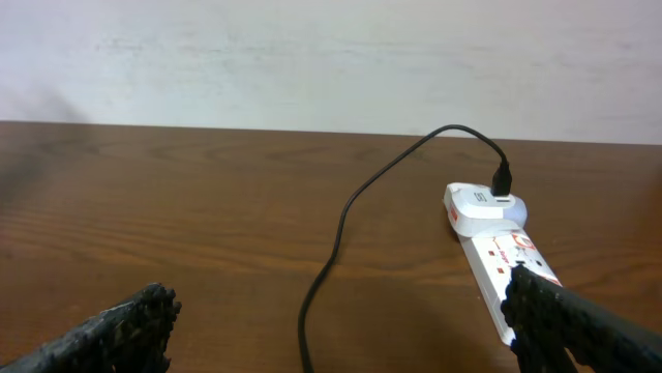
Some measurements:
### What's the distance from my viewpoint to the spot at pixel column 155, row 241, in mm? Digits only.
362

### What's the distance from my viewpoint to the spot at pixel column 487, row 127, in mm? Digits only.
604

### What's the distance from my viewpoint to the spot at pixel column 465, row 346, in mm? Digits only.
261

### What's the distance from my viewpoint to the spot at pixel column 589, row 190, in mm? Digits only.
459

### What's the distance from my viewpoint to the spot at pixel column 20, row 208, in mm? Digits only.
410

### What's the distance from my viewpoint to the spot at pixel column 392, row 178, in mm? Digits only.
481

